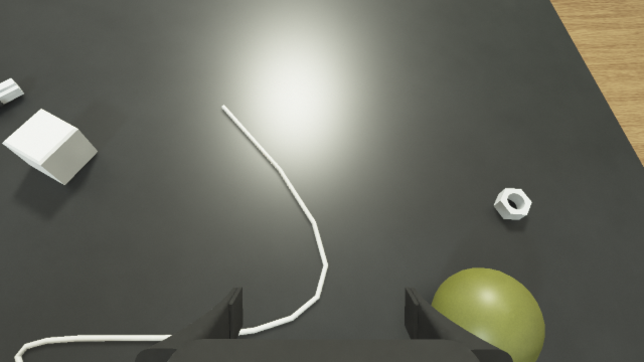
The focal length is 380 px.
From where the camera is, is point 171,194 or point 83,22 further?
point 83,22

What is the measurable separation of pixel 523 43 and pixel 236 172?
284 millimetres

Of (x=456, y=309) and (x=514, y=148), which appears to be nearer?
(x=456, y=309)

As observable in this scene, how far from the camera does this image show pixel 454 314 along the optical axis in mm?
189

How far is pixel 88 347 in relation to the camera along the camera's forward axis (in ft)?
0.69

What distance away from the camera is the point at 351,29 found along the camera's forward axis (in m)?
0.34

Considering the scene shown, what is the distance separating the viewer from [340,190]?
0.869 ft

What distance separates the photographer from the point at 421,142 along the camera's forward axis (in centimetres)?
28.8

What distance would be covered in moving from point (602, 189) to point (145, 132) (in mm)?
341

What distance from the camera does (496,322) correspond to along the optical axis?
0.18 metres

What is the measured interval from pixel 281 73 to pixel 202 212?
132 millimetres

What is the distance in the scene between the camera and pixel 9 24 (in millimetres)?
310

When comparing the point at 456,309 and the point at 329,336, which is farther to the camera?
the point at 329,336

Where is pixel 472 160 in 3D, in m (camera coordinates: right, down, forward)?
(0.114, -0.016, 0.284)

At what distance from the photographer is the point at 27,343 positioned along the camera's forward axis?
0.21 metres

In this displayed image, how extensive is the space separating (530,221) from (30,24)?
0.42m

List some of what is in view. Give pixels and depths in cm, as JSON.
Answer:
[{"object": "ball", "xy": [494, 311], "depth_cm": 18.0}, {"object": "block", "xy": [51, 146], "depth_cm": 23.0}, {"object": "nut", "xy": [517, 199], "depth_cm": 26.7}]

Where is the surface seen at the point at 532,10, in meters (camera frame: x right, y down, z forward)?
(0.206, -0.166, 0.368)
